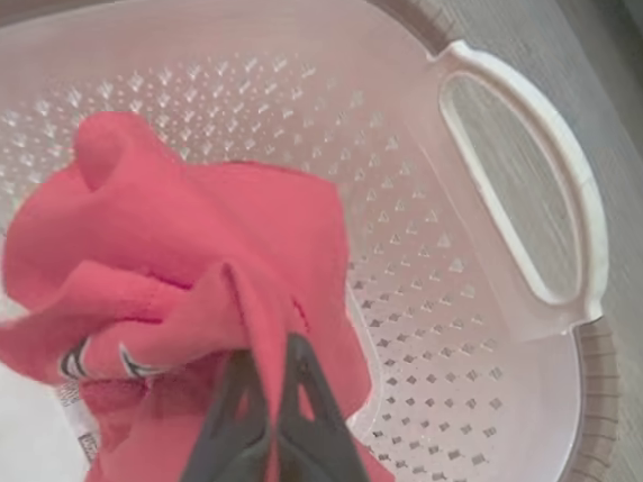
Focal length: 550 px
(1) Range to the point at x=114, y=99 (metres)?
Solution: 0.227
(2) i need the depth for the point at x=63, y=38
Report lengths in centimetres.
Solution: 19.4
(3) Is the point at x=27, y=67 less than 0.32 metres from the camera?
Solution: Yes.
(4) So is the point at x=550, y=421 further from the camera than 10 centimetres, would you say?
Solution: Yes.
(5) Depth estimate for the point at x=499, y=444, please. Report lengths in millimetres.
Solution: 224
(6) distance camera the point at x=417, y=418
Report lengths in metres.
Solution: 0.269
